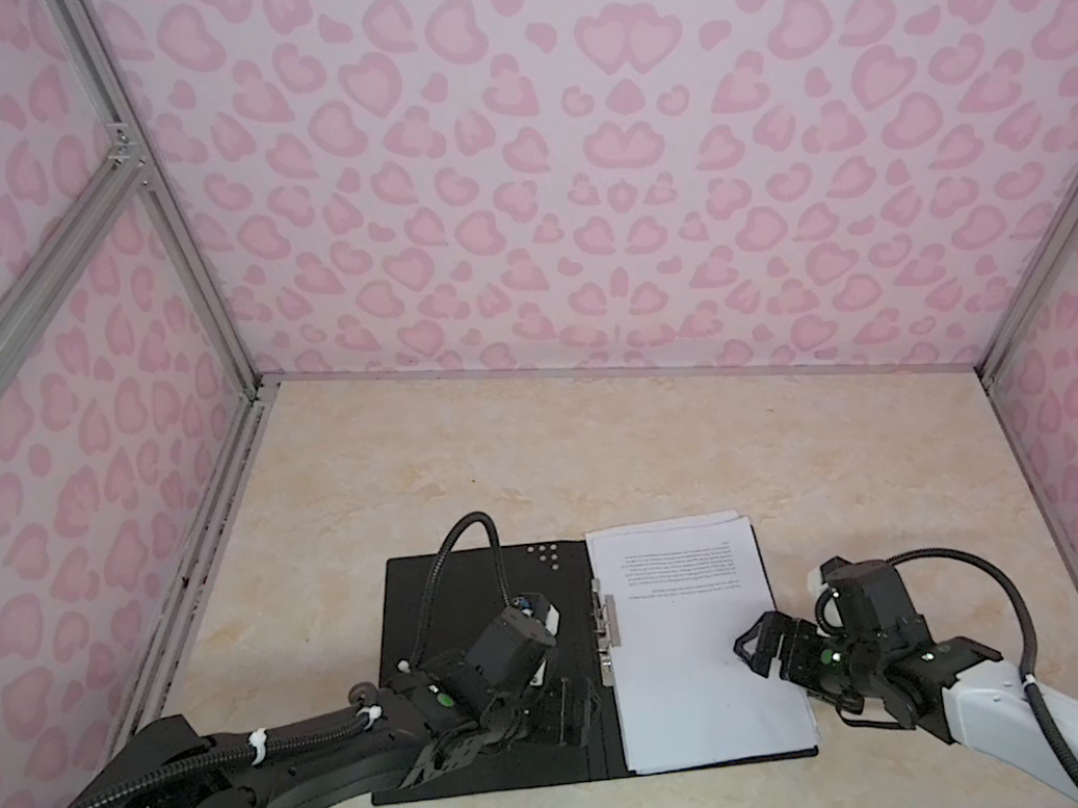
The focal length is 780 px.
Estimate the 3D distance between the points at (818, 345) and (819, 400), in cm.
9.5
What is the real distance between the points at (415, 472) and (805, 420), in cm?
59.0
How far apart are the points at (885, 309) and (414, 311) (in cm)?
71.4
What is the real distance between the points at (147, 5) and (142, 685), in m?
0.792
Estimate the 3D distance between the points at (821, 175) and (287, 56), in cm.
67.0
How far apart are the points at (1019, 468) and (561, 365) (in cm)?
71.2
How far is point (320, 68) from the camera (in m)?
0.910
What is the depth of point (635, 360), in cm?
126.3
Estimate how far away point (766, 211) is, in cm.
105.5
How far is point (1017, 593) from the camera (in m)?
0.711
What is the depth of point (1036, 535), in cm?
105.3
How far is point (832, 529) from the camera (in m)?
1.052
